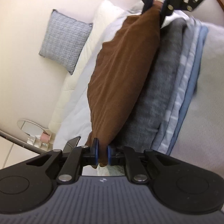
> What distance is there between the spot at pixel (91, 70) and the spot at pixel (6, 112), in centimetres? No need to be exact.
roughly 170 cm
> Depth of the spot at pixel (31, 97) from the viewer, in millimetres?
roughly 1277 mm
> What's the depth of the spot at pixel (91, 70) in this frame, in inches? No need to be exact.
roughly 26 in
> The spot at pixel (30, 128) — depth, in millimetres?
roughly 1642 mm
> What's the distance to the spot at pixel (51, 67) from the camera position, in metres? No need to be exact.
roughly 1.04 m
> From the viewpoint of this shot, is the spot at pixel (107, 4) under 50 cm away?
no
